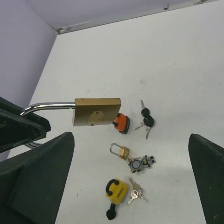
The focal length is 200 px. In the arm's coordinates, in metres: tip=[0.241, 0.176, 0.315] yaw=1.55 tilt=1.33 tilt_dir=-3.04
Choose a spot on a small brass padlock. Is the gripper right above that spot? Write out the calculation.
Small brass padlock: pixel (120, 151)
Spot straight below the gripper: (202, 179)
Gap right in the picture ≈ -0.179 m
Gap up in the picture ≈ 0.070 m
Picture right, in the arm's axes = (cos(yaw), sin(yaw)) = (cos(1.55), sin(1.55)) = (0.021, 1.000)
Picture up, in the arm's axes = (-sin(yaw), cos(yaw)) = (-1.000, 0.021)
Move = gap right * picture right + gap up * picture up = -0.179 * (0.021, 1.000) + 0.070 * (-1.000, 0.021) = (-0.074, -0.178) m
New position = tip + move = (0.241, 0.176) + (-0.074, -0.178) = (0.167, -0.002) m
Length of the move = sqrt((-0.074)^2 + (-0.178)^2) = 0.193 m
Lined up (within 0.02 m)? 0.193 >= 0.02, so no
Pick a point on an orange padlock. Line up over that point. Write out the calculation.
Orange padlock: pixel (121, 123)
Spot straight below the gripper: (202, 179)
Gap right in the picture ≈ -0.175 m
Gap up in the picture ≈ 0.140 m
Picture right, in the arm's axes = (cos(yaw), sin(yaw)) = (cos(1.55), sin(1.55)) = (0.021, 1.000)
Picture up, in the arm's axes = (-sin(yaw), cos(yaw)) = (-1.000, 0.021)
Move = gap right * picture right + gap up * picture up = -0.175 * (0.021, 1.000) + 0.140 * (-1.000, 0.021) = (-0.144, -0.172) m
New position = tip + move = (0.241, 0.176) + (-0.144, -0.172) = (0.097, 0.004) m
Length of the move = sqrt((-0.144)^2 + (-0.172)^2) = 0.224 m
Lined up already (within 0.02 m)? 0.224 >= 0.02, so no
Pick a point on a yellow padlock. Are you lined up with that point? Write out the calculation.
Yellow padlock: pixel (116, 192)
Spot straight below the gripper: (202, 179)
Gap right in the picture ≈ -0.178 m
Gap up in the picture ≈ -0.022 m
Picture right, in the arm's axes = (cos(yaw), sin(yaw)) = (cos(1.55), sin(1.55)) = (0.021, 1.000)
Picture up, in the arm's axes = (-sin(yaw), cos(yaw)) = (-1.000, 0.021)
Move = gap right * picture right + gap up * picture up = -0.178 * (0.021, 1.000) + (-0.022) * (-1.000, 0.021) = (0.018, -0.178) m
New position = tip + move = (0.241, 0.176) + (0.018, -0.178) = (0.259, -0.002) m
Length of the move = sqrt(0.018^2 + (-0.178)^2) = 0.179 m
Lined up (within 0.02 m)? 0.179 >= 0.02, so no
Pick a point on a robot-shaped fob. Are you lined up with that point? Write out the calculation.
Robot-shaped fob: pixel (142, 163)
Spot straight below the gripper: (202, 179)
Gap right in the picture ≈ -0.127 m
Gap up in the picture ≈ 0.039 m
Picture right, in the arm's axes = (cos(yaw), sin(yaw)) = (cos(1.55), sin(1.55)) = (0.021, 1.000)
Picture up, in the arm's axes = (-sin(yaw), cos(yaw)) = (-1.000, 0.021)
Move = gap right * picture right + gap up * picture up = -0.127 * (0.021, 1.000) + 0.039 * (-1.000, 0.021) = (-0.042, -0.126) m
New position = tip + move = (0.241, 0.176) + (-0.042, -0.126) = (0.199, 0.050) m
Length of the move = sqrt((-0.042)^2 + (-0.126)^2) = 0.133 m
Lined up (within 0.02 m)? 0.133 >= 0.02, so no
